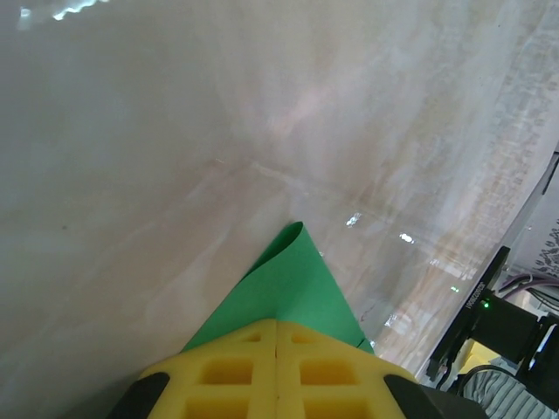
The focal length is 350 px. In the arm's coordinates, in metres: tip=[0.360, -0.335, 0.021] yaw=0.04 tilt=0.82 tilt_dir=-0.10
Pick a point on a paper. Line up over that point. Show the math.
Paper: pixel (293, 279)
Going straight down, the gripper lands at: (271, 333)
Offset right in the image ≈ 0.007 m
Offset up in the image ≈ 0.017 m
Image right, in the arm's axes = (cos(yaw), sin(yaw)) = (cos(0.04), sin(0.04)) = (0.999, 0.040)
Image up, in the arm's axes = (-sin(yaw), cos(yaw)) = (-0.040, 0.999)
Move = offset right × image right + offset up × image up = 0.007 × (0.999, 0.040) + 0.017 × (-0.040, 0.999) = (0.006, 0.017) m
Target = tip + move = (0.360, -0.335) + (0.006, 0.017) = (0.366, -0.318) m
Length of the move = √(0.006² + 0.017²) = 0.018 m
Lined up before the move (within 0.02 m)? 0.018 < 0.02, so yes
